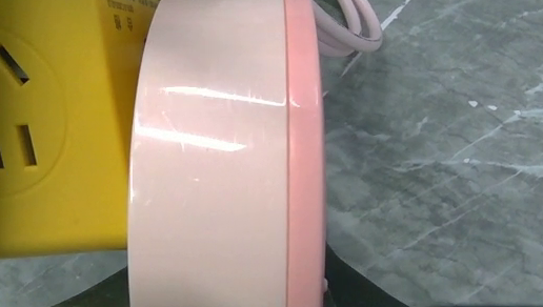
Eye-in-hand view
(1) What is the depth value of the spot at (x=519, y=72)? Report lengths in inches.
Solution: 10.4 inches.
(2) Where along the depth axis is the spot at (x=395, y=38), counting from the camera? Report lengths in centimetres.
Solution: It's 27.8 centimetres away.
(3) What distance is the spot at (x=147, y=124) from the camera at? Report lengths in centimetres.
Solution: I'd say 7.3 centimetres.
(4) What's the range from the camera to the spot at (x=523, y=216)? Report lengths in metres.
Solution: 0.231 metres.
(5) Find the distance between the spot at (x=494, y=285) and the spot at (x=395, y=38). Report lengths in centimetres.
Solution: That's roughly 14.9 centimetres.
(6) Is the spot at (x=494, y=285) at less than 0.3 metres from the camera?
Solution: Yes.
